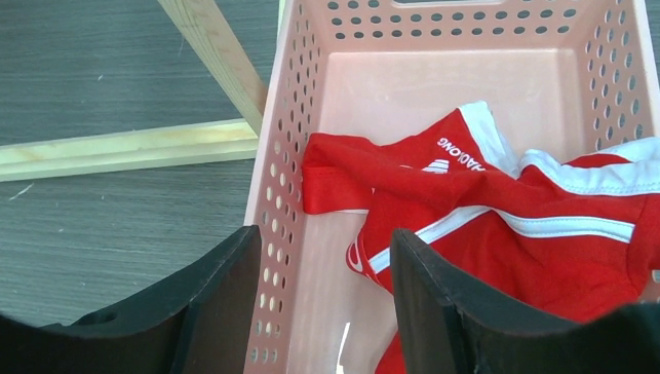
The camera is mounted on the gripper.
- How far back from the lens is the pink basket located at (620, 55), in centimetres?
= 25.5
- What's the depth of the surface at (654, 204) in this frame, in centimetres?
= 18.4
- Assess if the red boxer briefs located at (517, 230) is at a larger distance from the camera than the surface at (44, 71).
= No.
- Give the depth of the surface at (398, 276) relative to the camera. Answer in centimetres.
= 13.0
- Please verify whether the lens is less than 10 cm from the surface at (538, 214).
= No.
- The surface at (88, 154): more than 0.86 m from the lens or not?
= No.
